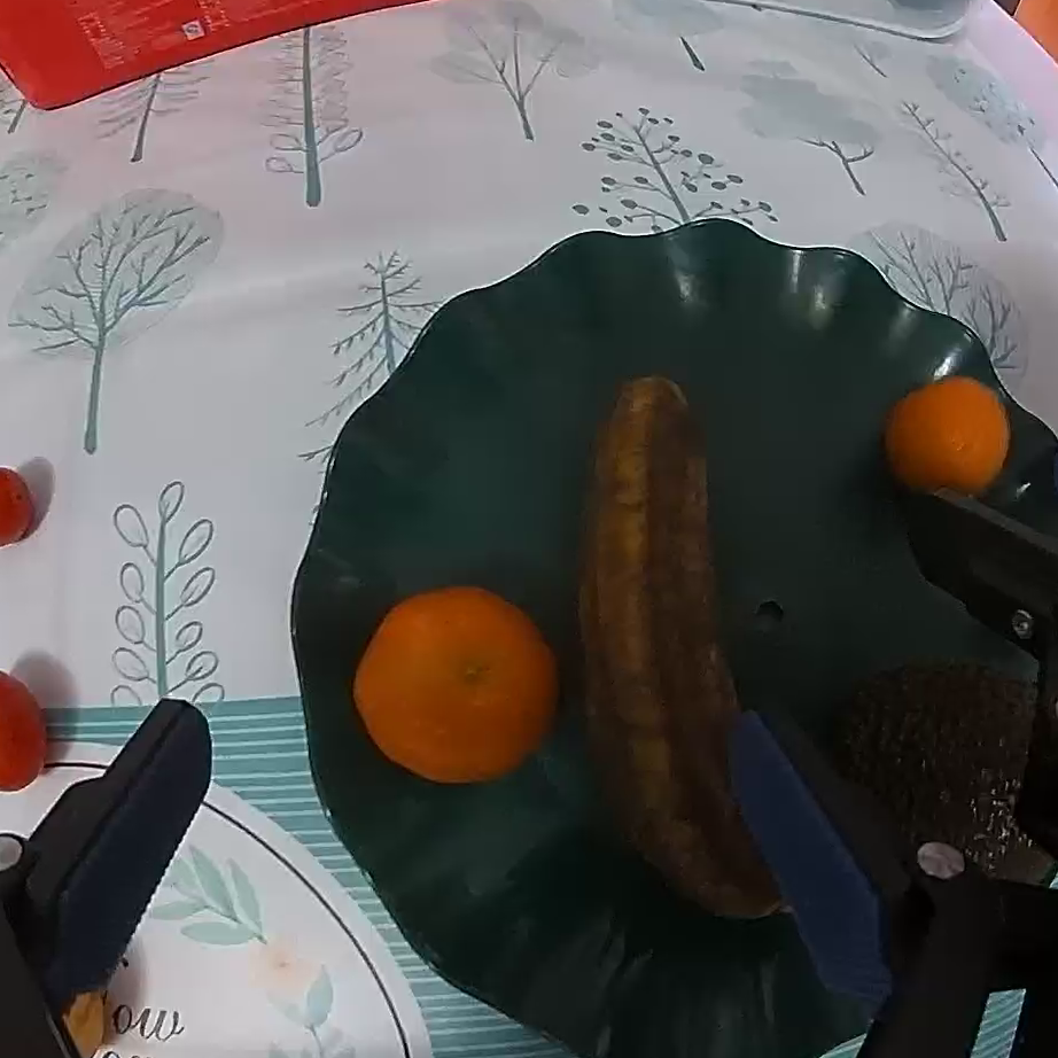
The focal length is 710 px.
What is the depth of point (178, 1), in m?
0.257
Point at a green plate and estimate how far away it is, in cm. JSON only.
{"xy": [456, 480], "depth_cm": 19.0}
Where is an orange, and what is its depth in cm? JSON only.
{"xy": [456, 676], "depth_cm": 14.9}
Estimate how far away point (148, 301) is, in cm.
24.0
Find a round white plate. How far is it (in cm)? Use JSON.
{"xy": [265, 1049], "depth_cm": 15.4}
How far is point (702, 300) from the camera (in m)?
0.202
